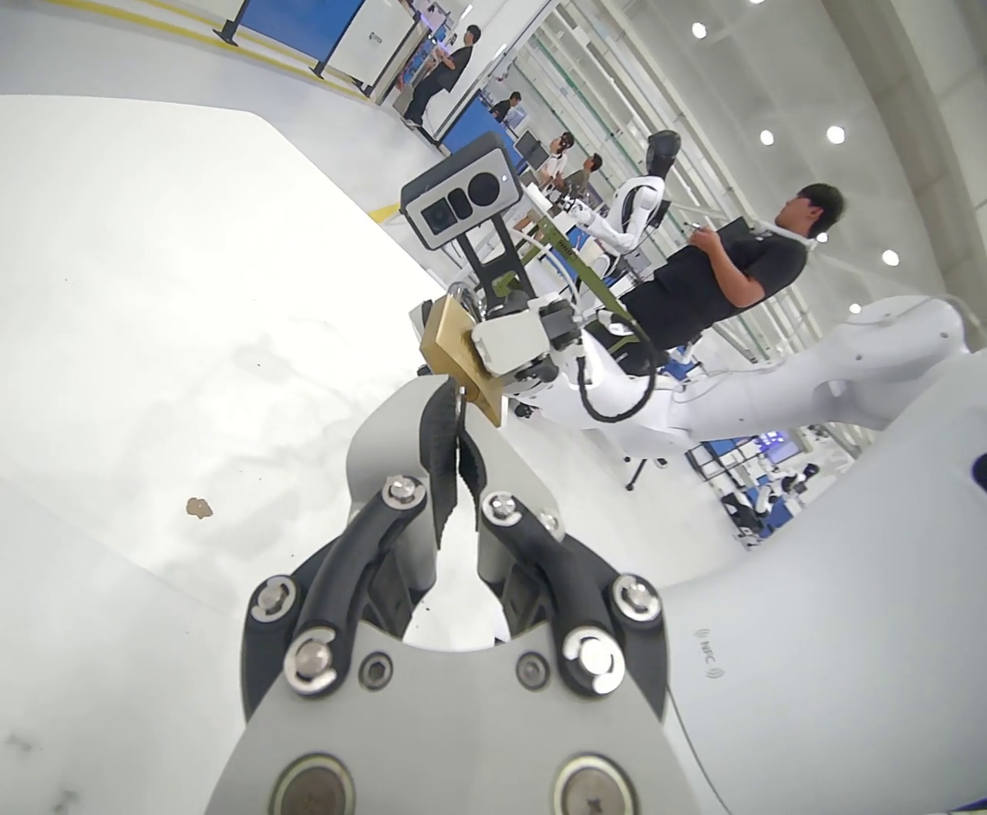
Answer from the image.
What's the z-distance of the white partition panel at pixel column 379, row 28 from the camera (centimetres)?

It's about 345.1 cm away.

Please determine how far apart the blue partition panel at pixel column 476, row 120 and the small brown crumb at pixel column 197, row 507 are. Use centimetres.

I get 575.6 cm.

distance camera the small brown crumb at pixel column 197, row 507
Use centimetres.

It's roughly 20.6 cm from the lens.

